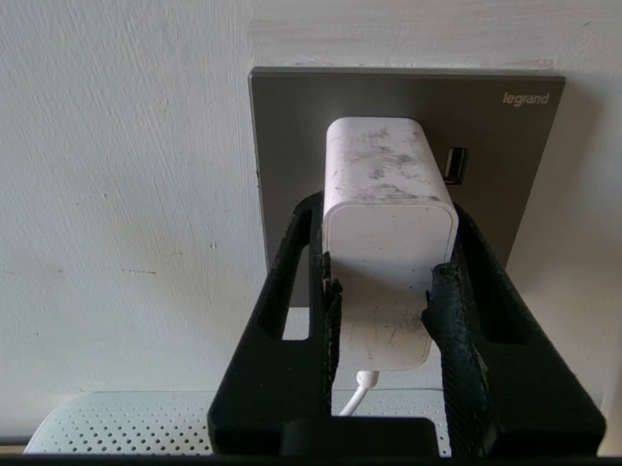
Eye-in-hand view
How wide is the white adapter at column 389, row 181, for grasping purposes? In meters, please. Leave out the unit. 0.030
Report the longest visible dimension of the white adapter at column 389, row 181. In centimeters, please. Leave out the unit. 7.1
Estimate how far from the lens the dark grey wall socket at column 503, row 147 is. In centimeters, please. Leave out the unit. 13.7
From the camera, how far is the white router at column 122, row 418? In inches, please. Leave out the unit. 8.0
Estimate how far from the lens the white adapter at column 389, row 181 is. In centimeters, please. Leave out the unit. 10.2
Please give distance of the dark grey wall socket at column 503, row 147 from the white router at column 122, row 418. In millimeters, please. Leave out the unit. 200
